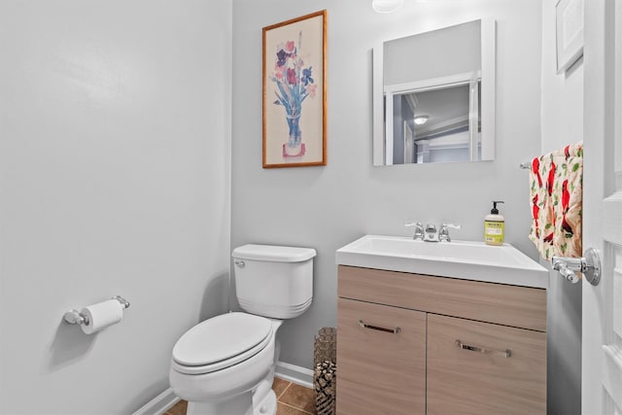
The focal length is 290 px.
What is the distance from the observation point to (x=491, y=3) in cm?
127

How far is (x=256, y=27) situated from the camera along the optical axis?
71.0 inches

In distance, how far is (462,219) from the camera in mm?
1345

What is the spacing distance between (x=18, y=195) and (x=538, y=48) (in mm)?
2059

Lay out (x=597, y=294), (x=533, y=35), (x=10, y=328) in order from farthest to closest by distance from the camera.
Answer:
(x=533, y=35)
(x=10, y=328)
(x=597, y=294)

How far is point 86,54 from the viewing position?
1.14 metres

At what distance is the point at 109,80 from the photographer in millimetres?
1211

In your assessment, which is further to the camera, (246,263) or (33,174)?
(246,263)

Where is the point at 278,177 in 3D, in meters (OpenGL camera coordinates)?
(-0.20, 0.18, -1.75)

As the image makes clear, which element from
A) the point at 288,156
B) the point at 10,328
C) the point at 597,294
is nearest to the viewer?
the point at 597,294

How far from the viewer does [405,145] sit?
4.74 ft

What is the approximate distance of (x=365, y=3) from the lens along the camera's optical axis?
4.95ft

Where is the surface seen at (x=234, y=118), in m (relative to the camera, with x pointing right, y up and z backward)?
(-0.50, 0.59, -1.88)

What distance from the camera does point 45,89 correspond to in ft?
3.34

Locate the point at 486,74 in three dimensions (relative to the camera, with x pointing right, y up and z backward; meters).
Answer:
(0.79, 0.60, -1.28)

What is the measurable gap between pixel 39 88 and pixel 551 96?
1.89 m

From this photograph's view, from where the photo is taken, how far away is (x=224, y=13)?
1.81 metres

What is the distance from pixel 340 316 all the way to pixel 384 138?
35.5 inches

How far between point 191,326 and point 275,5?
1.96 metres

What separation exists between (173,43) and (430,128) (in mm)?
1387

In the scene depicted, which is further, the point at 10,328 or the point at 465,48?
the point at 465,48

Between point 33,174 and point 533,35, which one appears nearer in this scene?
point 33,174

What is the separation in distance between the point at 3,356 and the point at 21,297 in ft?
0.59
